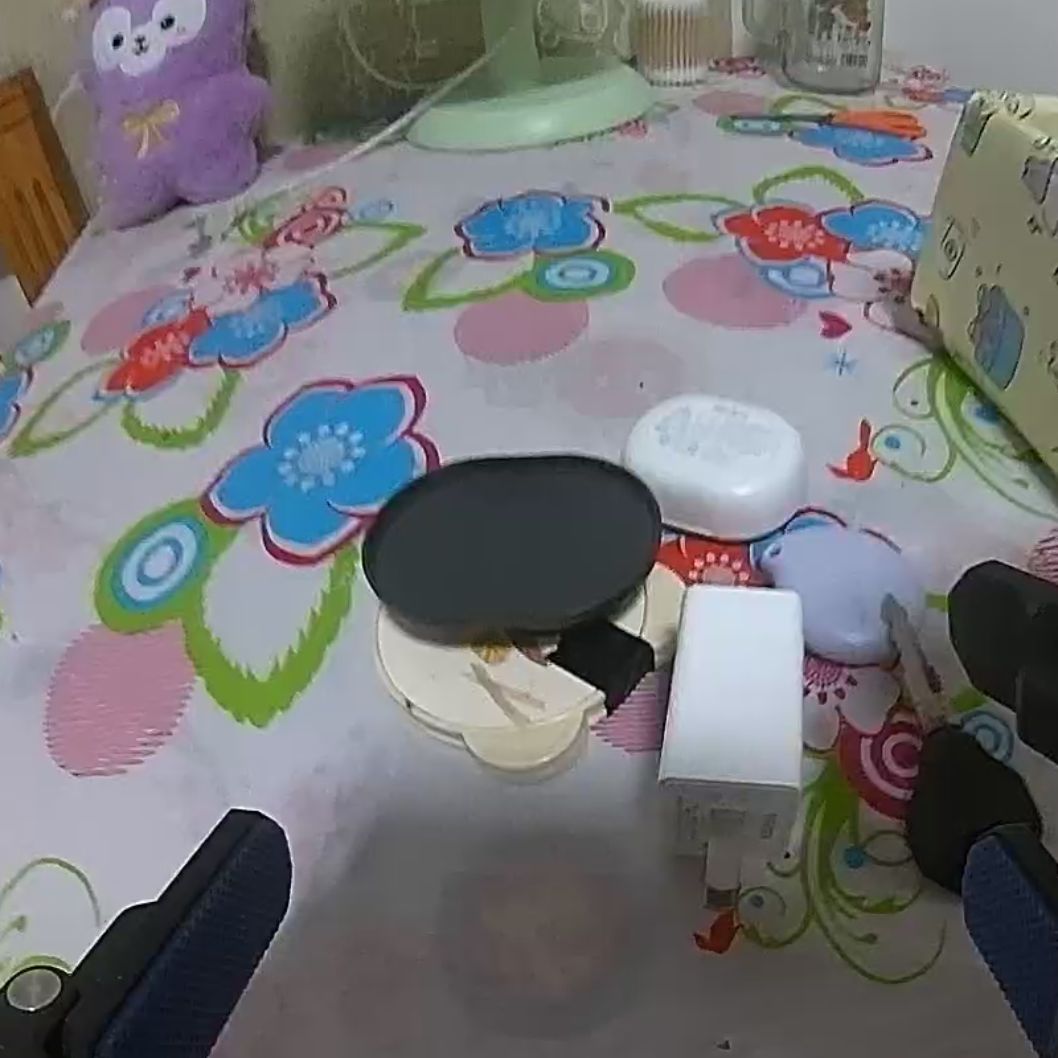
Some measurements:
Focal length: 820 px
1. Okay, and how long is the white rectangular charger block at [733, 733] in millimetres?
Around 66 millimeters, longest side.
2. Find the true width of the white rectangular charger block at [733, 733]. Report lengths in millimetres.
That'd be about 25 millimeters.
